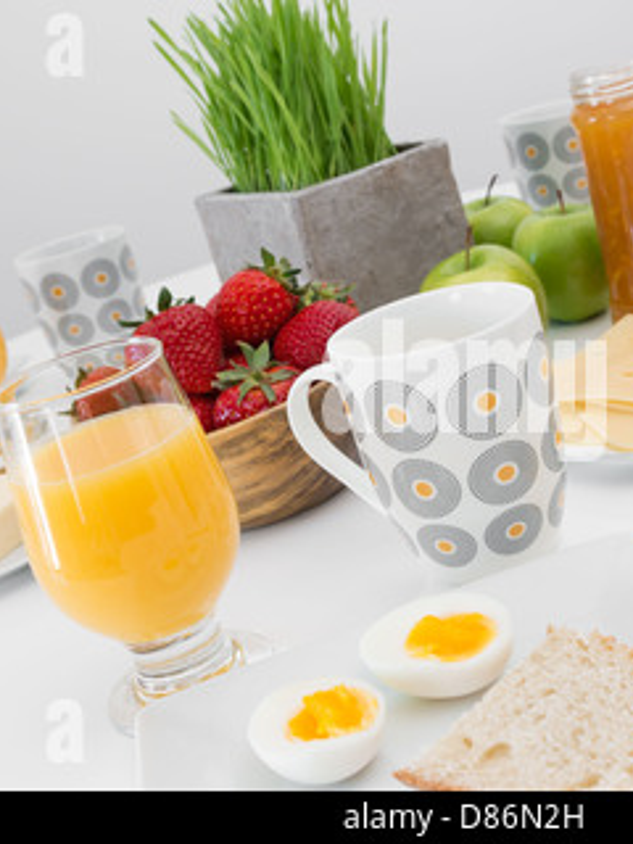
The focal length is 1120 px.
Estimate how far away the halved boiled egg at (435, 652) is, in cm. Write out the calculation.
Opposite edges: (358, 645), (513, 645)
Actual span ≈ 8.3 cm
Apparent span = 513 − 358 = 155 px
Distance from the camera = focal length × actual span ÷ apparent span = 1120 × 8.3 ÷ 155 = 60.0 cm
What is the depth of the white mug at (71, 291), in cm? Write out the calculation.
Opposite edges: (28, 305), (138, 270)
Actual span ≈ 14.0 cm
Apparent span = √((138 − 28)² + (305 − 270)²) = 115 px
Distance from the camera = focal length × actual span ÷ apparent span = 1120 × 14.0 ÷ 115 = 136.3 cm
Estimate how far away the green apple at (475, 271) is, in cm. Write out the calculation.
Opposite edges: (424, 279), (547, 311)
Actual span ≈ 12.1 cm
Apparent span = √((547 − 424)² + (311 − 279)²) = 127 px
Distance from the camera = focal length × actual span ÷ apparent span = 1120 × 12.1 ÷ 127 = 106.7 cm
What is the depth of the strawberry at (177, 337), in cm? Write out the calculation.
Opposite edges: (146, 307), (214, 379)
Actual span ≈ 7.4 cm
Apparent span = √((214 − 146)² + (379 − 307)²) = 99 px
Distance from the camera = focal length × actual span ÷ apparent span = 1120 × 7.4 ÷ 99 = 83.7 cm
